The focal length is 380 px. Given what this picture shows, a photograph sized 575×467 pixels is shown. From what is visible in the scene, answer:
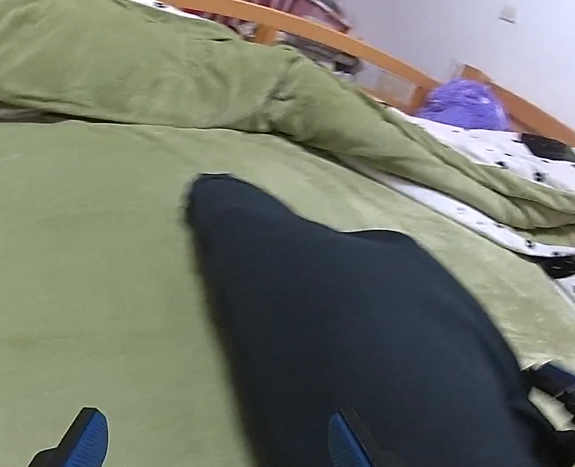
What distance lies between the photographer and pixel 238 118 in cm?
63.9

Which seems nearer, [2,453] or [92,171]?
[2,453]

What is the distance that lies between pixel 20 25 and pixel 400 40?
182.5 centimetres

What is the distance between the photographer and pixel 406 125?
2.551 feet

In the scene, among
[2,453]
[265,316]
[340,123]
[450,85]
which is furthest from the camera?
[450,85]

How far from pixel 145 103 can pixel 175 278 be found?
15.90 inches

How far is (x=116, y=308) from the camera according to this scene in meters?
0.238

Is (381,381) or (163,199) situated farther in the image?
(163,199)

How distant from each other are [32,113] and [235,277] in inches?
19.13

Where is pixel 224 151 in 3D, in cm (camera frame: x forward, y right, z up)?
(54.5, -8.9, 12.3)

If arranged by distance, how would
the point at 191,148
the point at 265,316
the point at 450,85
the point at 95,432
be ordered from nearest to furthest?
the point at 95,432 → the point at 265,316 → the point at 191,148 → the point at 450,85

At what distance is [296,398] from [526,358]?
1.226ft

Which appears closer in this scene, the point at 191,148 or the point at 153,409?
the point at 153,409

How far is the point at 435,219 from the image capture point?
0.654 metres

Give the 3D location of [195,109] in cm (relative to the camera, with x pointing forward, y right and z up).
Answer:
(61.0, -14.7, 21.8)

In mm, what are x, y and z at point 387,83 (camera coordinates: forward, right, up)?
(1609, 476, 704)

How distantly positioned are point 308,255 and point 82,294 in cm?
16.2

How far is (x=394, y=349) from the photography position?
0.660ft

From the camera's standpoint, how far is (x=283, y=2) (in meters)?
2.222

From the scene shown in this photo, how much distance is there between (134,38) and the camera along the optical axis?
593mm

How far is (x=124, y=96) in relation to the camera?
21.57 inches

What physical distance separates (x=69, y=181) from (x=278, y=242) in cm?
25.0

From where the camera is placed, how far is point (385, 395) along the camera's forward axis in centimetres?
17.8
